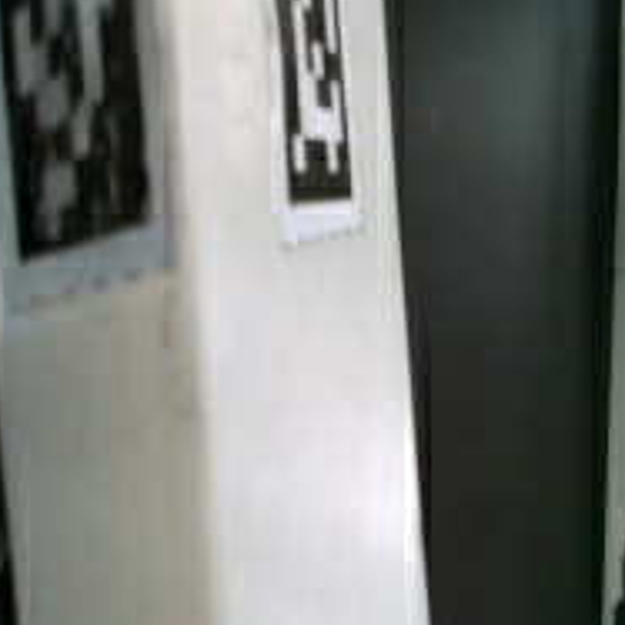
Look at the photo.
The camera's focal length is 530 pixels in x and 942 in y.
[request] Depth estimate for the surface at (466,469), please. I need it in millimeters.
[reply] It's 149 millimeters away.
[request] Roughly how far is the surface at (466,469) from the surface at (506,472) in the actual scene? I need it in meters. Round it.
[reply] approx 0.02 meters
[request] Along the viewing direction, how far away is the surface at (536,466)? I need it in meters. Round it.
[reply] Close to 0.17 meters.
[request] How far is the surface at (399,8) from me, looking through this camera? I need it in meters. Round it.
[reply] Estimated at 0.14 meters.
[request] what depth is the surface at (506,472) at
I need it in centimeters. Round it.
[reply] Looks like 16 centimeters.
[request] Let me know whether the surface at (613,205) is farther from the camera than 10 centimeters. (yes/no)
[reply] Yes
